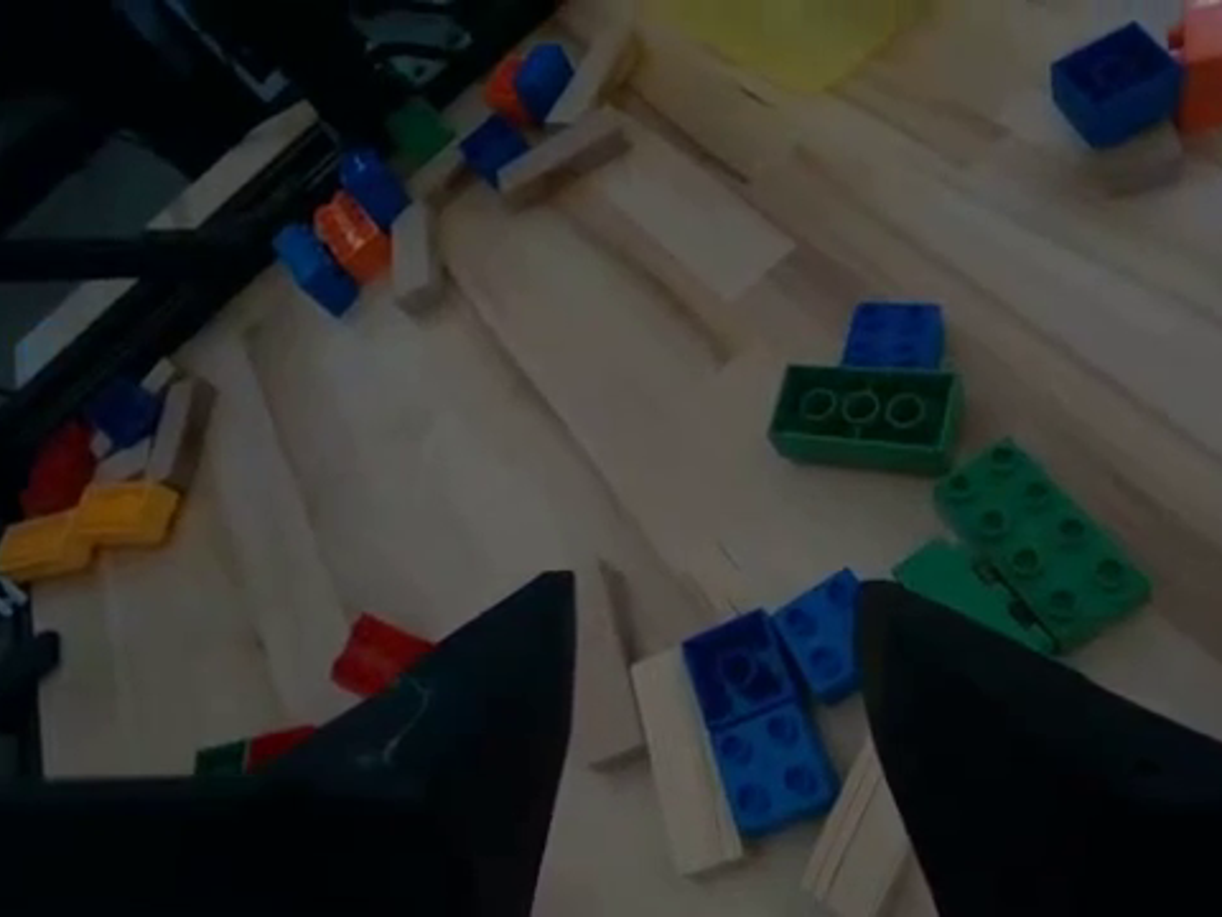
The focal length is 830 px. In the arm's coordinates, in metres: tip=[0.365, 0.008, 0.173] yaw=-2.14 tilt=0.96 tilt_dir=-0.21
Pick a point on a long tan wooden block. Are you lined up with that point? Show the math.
Long tan wooden block: at (703, 839)
Where the gripper would land if lowered vertically: (958, 789)
Gap right in the picture ≈ -0.077 m
Gap up in the picture ≈ -0.013 m
Picture right, in the arm's axes = (cos(yaw), sin(yaw)) = (cos(-2.14), sin(-2.14)) = (-0.539, -0.842)
Picture up, in the arm's axes = (-sin(yaw), cos(yaw)) = (0.842, -0.539)
Move = gap right × picture right + gap up × picture up = -0.077 × (-0.539, -0.842) + (-0.013) × (0.842, -0.539) = (0.031, 0.072) m
New position = tip + move = (0.365, 0.008) + (0.031, 0.072) = (0.396, 0.080) m
Distance to move = √(0.031² + 0.072²) = 0.078 m
Lined up (within 0.02 m)? 0.078 ≥ 0.02, so no
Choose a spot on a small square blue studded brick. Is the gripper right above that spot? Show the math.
Small square blue studded brick: at (897, 329)
Where the gripper would land if lowered vertically: (958, 789)
Gap right in the picture ≈ 0.009 m (measured in the arm's xy plane; from this camera angle, the point appears left of the landing spot)
Gap up in the picture ≈ 0.158 m
Picture right, in the arm's axes = (cos(yaw), sin(yaw)) = (cos(-2.14), sin(-2.14)) = (-0.539, -0.842)
Picture up, in the arm's axes = (-sin(yaw), cos(yaw)) = (0.842, -0.539)
Move = gap right × picture right + gap up × picture up = 0.009 × (-0.539, -0.842) + 0.158 × (0.842, -0.539) = (0.128, -0.093) m
New position = tip + move = (0.365, 0.008) + (0.128, -0.093) = (0.493, -0.085) m
Distance to move = √(0.128² + (-0.093)²) = 0.158 m
Lined up (within 0.02 m)? 0.158 ≥ 0.02, so no
